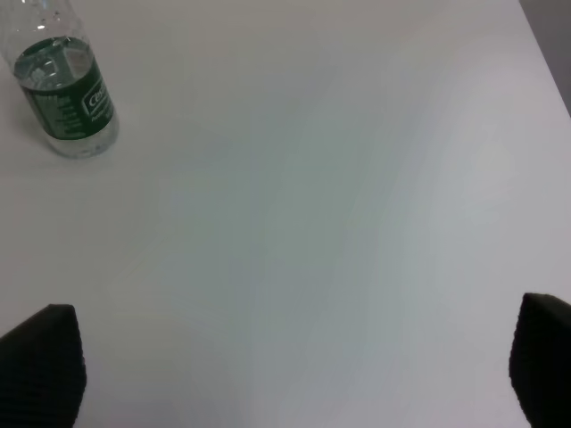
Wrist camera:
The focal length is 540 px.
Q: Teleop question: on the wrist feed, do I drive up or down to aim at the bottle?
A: Up
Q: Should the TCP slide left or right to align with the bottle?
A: Left
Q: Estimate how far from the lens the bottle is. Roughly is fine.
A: 37 centimeters
